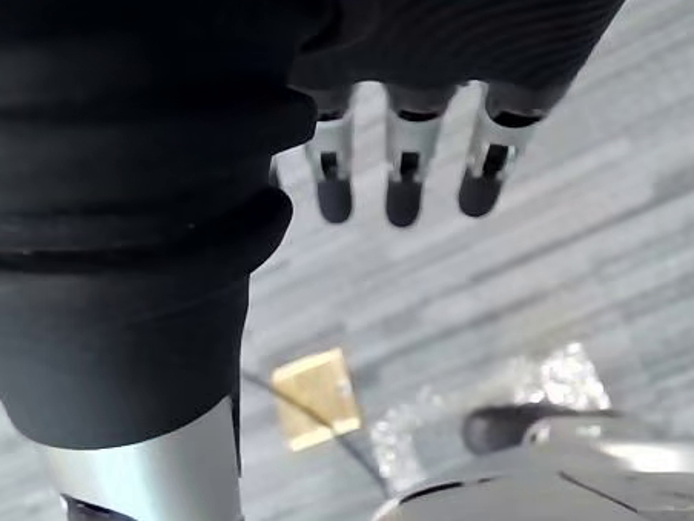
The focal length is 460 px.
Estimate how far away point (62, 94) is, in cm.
4.0
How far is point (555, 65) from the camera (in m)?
0.084
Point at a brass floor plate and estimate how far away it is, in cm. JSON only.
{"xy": [335, 403], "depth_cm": 64.9}
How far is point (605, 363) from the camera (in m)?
0.586
